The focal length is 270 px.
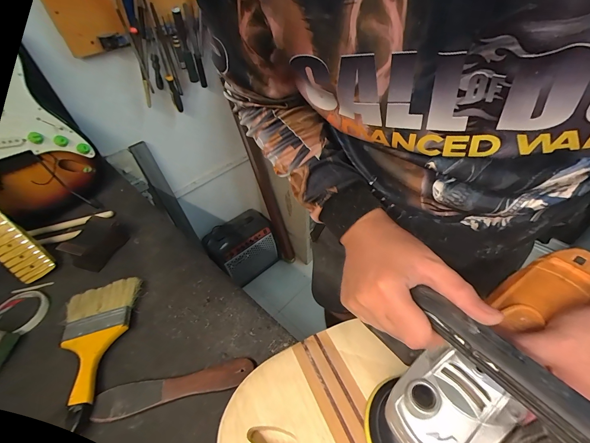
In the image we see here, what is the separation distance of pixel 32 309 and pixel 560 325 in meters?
0.79

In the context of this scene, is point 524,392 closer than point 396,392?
Yes

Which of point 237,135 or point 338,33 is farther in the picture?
point 237,135

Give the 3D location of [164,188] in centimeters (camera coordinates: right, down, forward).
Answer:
(-48.1, -12.3, 101.3)

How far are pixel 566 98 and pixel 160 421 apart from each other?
52.7cm

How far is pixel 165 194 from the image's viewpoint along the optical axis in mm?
1027

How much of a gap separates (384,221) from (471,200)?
8.3cm

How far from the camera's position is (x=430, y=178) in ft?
0.89

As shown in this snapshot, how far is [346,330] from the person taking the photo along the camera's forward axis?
1.352 ft

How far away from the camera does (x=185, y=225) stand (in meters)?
1.15

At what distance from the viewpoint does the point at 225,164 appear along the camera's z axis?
1.21 meters

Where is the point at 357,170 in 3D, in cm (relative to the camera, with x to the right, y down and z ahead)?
(7.5, -6.1, 32.8)

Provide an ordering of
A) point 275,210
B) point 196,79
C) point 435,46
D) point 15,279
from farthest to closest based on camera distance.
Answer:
point 275,210
point 196,79
point 15,279
point 435,46

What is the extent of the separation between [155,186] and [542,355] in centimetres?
105.0

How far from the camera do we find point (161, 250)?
0.58 meters

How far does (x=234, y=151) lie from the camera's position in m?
1.20

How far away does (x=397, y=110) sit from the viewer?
0.21 m

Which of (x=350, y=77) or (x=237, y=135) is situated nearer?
(x=350, y=77)

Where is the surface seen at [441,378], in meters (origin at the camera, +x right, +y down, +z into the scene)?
(0.141, 0.150, 0.263)

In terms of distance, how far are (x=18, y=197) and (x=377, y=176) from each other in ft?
2.34

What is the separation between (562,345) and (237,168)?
1188 mm

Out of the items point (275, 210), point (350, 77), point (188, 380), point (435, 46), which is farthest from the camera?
point (275, 210)

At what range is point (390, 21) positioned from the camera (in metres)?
0.18
